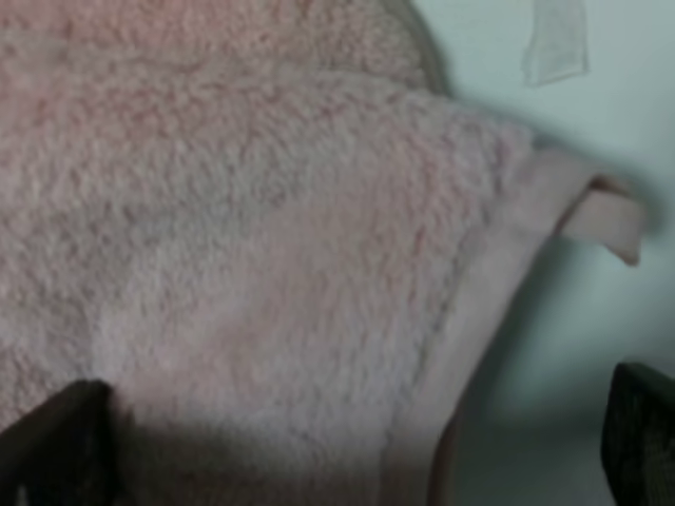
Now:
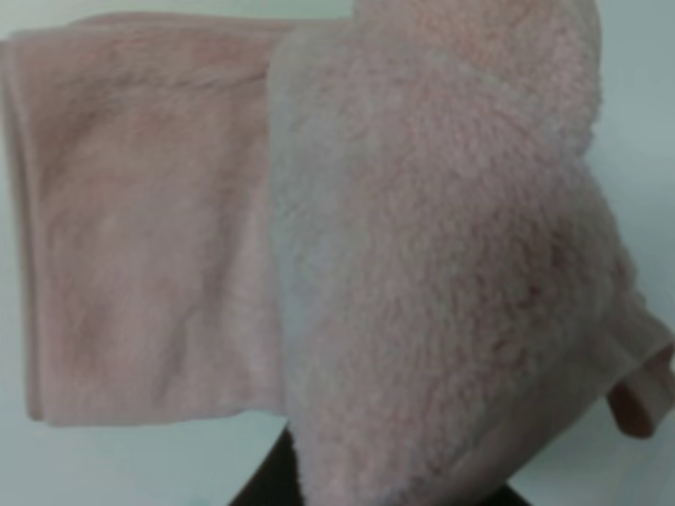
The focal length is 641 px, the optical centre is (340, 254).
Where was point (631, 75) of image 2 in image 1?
out of view
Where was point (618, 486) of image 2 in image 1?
out of view
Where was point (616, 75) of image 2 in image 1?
out of view
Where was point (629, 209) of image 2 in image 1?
out of view
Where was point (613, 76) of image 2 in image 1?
out of view
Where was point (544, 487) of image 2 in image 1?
out of view
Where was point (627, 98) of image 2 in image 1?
out of view
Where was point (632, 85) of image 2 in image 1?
out of view
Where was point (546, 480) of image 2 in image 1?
out of view
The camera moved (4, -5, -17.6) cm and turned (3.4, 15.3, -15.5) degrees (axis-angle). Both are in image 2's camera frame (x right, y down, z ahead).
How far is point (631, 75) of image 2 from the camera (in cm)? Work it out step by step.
In image 1: out of view, so can't triangulate
Estimated depth ≈ 30.1 cm
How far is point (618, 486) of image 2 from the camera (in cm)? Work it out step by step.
In image 1: out of view, so can't triangulate
Estimated depth ≈ 35.7 cm
